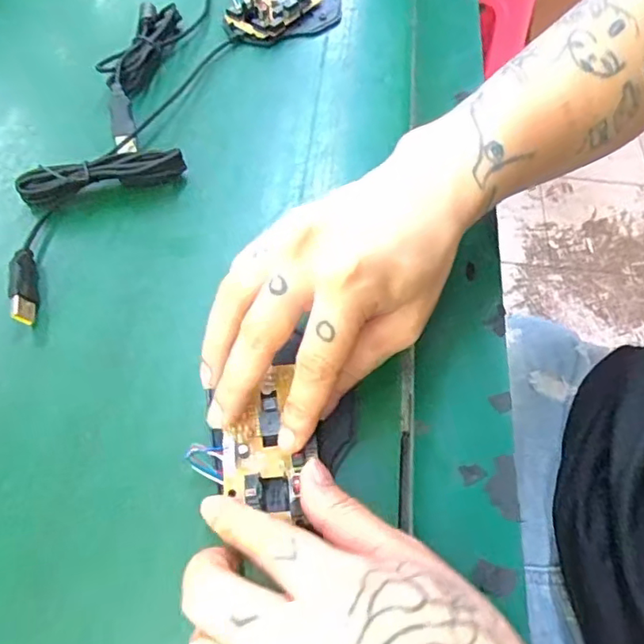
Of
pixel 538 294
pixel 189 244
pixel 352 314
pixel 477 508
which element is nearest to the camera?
pixel 352 314

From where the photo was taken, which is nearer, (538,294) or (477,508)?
(477,508)

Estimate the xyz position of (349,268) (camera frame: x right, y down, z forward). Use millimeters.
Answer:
(11, -22, 229)

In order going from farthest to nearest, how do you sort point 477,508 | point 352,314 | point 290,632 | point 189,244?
1. point 189,244
2. point 477,508
3. point 352,314
4. point 290,632

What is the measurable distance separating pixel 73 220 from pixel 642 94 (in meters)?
0.34

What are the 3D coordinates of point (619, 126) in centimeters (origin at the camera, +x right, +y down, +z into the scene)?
(17.1, -11.3, 32.0)

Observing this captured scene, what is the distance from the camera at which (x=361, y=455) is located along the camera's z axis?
286 mm

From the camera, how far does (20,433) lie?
0.28 metres

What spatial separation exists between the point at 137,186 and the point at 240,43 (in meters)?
0.17

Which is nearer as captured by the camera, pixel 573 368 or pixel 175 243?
pixel 175 243

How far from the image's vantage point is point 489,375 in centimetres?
29.8

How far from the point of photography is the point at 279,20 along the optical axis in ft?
1.47

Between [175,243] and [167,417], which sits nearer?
[167,417]

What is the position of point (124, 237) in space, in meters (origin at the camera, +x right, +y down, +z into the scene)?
(-0.119, -0.051, 0.345)

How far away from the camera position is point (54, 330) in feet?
1.02

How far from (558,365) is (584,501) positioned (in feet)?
0.40

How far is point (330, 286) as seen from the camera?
0.762ft

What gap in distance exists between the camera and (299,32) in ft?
1.49

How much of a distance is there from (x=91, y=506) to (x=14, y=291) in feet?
0.42

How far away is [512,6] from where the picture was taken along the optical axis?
1196mm

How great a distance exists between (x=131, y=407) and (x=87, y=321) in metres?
0.06

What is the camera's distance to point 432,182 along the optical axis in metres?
0.27

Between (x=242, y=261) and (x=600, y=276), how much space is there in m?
1.22
